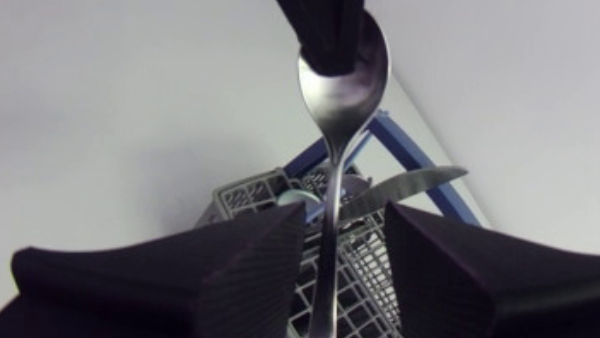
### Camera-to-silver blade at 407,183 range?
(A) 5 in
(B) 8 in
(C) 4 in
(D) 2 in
(B)

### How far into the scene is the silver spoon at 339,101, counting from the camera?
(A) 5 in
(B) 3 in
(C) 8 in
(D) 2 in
(A)

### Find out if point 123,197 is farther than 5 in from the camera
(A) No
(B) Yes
(B)

